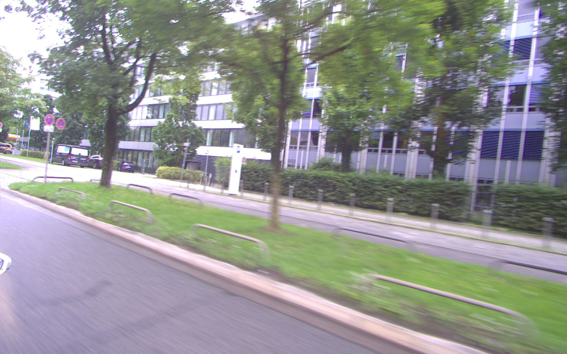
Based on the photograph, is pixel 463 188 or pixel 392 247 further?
pixel 463 188

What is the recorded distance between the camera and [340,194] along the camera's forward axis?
18062mm

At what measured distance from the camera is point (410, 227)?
10316 mm

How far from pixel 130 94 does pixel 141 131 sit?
36064mm

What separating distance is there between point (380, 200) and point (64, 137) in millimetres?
51114

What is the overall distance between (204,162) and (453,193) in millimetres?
30409

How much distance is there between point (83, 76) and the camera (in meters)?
10.4

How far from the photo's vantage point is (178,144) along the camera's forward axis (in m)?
33.4

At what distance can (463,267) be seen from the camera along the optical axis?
561 centimetres

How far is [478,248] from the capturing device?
25.6ft

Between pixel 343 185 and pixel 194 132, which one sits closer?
pixel 343 185

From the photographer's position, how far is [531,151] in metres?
24.0

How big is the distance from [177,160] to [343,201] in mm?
21131

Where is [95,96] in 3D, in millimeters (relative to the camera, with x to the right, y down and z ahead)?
(-7422, -3342, 11413)

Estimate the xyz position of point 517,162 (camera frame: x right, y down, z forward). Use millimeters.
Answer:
(16005, -1446, 20041)

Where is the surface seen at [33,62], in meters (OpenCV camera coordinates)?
(-8.29, -3.89, 9.62)

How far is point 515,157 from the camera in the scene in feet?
65.9

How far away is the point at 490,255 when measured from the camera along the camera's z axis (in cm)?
715

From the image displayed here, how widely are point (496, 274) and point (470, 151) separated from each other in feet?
48.0

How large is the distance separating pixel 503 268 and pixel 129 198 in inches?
448

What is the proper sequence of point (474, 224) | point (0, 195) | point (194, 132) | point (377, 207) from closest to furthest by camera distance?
point (0, 195) → point (474, 224) → point (377, 207) → point (194, 132)

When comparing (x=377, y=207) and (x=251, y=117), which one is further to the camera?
(x=251, y=117)

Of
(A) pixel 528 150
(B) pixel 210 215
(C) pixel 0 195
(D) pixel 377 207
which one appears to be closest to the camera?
(B) pixel 210 215
